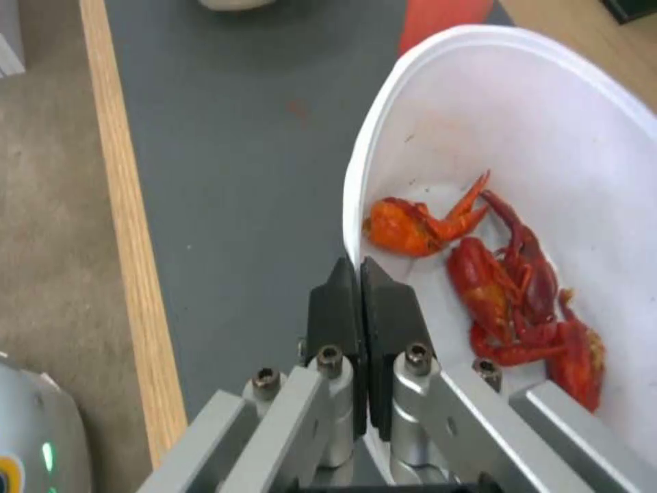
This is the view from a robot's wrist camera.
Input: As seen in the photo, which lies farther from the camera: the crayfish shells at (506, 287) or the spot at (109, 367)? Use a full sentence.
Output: Between the spot at (109, 367) and the crayfish shells at (506, 287), the one that lies farther from the camera is the spot at (109, 367).
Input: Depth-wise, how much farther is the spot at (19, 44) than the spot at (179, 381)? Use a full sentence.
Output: The depth gap between the spot at (179, 381) and the farther spot at (19, 44) is 96 cm.
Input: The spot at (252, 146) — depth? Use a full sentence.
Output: The spot at (252, 146) appears at a camera distance of 27 cm.
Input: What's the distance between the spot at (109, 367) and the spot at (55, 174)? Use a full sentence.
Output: The spot at (109, 367) and the spot at (55, 174) are 52 cm apart.
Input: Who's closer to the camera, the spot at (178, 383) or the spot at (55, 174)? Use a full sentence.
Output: Of the two, the spot at (178, 383) and the spot at (55, 174), the one nearest the camera is the spot at (178, 383).
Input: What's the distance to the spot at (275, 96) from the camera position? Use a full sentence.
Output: Measured from the camera, the spot at (275, 96) is 29 cm away.
